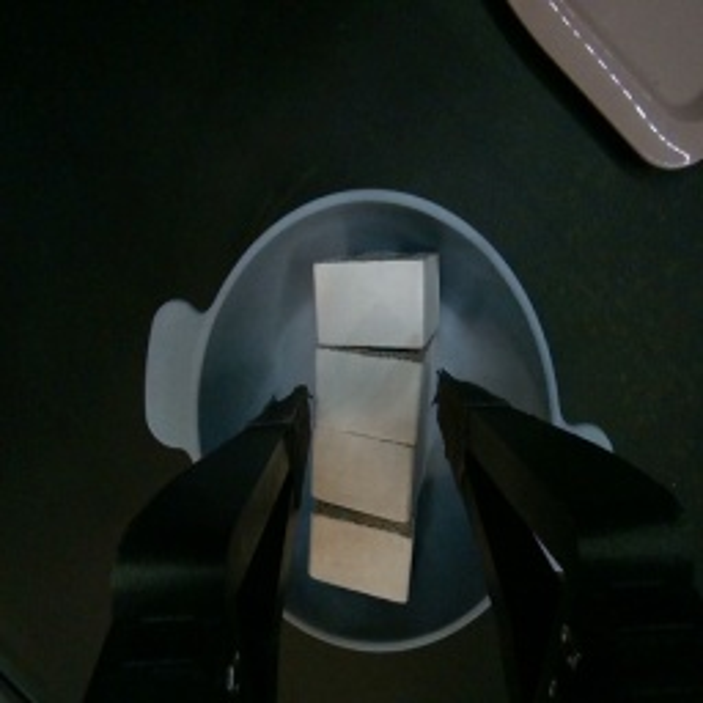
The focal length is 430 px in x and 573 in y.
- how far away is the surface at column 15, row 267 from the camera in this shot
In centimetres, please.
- I'd say 21.4 cm.
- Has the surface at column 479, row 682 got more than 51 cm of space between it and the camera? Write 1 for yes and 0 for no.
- 0
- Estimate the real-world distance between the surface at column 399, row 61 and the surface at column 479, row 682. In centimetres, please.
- My estimate is 22.0 cm.
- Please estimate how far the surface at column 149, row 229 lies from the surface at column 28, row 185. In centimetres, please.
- I get 6.4 cm.
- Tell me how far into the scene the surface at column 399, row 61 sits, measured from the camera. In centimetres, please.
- Depth: 18.2 cm.
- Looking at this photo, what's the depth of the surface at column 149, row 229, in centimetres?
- Maybe 20.3 cm.
